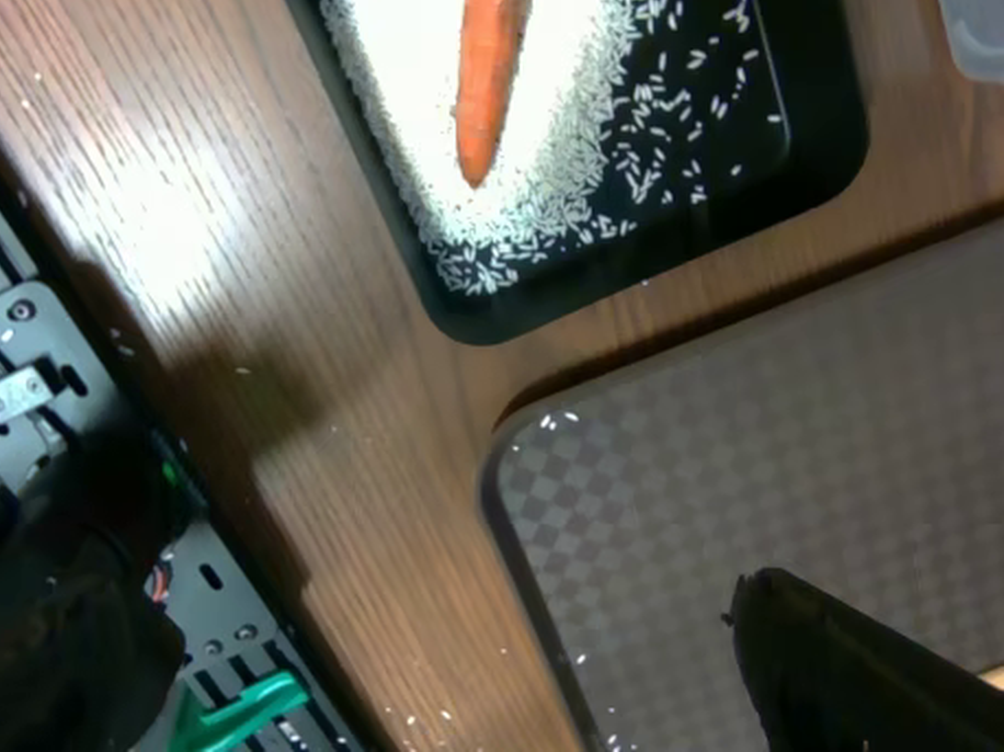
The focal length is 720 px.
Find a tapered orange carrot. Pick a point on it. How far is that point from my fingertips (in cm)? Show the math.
Where the fingertips would meet: at (419, 610), depth ~ 9.5 cm
Tapered orange carrot: at (492, 51), depth ~ 27.3 cm
Forward = object depth - fingertip depth = 27.3 - 9.5 = 17.8 cm
Right of the fingertips ~ 2.6 cm
Down from the fingertips ~ -15.2 cm
Distance = sqrt(forward**2 + right**2 + down**2) = sqrt(17.8**2 + 2.6**2 + (-15.2)**2) = 23.6 cm
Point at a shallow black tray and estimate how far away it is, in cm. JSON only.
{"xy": [809, 147], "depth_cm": 30.2}
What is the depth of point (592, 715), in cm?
41.0
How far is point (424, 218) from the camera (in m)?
0.31
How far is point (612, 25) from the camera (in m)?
0.29
